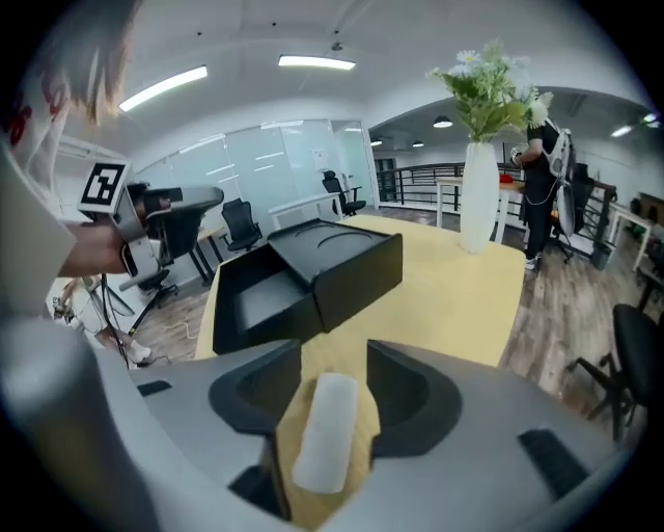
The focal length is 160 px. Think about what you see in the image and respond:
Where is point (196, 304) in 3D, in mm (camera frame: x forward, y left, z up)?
(1552, 1700, -503)

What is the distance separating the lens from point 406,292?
0.787 ft

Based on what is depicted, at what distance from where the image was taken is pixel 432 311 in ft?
0.641

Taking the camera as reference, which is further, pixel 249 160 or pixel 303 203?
pixel 249 160

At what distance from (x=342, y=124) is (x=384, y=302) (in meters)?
4.020

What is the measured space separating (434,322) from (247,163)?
3.238m

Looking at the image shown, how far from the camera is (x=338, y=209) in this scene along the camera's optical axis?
2.095 m

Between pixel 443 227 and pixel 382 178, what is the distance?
3261 mm

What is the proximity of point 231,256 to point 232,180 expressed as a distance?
1354 millimetres

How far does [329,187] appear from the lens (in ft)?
8.422

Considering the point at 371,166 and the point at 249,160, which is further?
the point at 371,166

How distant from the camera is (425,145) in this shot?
3824 millimetres

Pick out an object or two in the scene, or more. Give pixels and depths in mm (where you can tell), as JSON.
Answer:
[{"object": "small white cylinder", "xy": [324, 431]}, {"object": "yellow table", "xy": [457, 302], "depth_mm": 193}, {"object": "box", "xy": [254, 302]}]

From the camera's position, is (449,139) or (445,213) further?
(449,139)

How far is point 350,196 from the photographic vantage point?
3.465 m

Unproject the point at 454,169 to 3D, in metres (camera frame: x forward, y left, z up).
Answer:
(2.031, -2.079, 1.618)

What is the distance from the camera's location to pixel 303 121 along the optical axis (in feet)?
7.829

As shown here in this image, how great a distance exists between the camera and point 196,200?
0.146 meters
